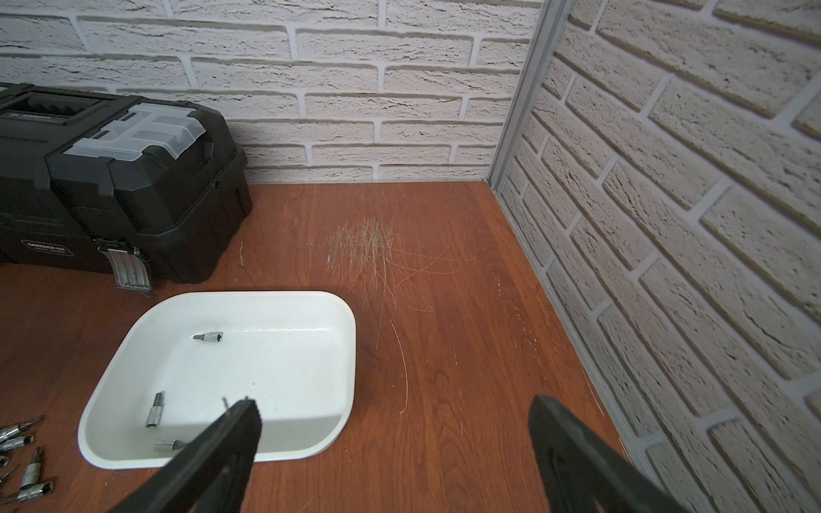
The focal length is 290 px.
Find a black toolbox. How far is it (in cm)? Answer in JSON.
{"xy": [124, 187], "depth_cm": 31.1}
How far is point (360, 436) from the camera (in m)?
0.320
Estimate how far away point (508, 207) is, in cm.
66.0
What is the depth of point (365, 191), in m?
0.607
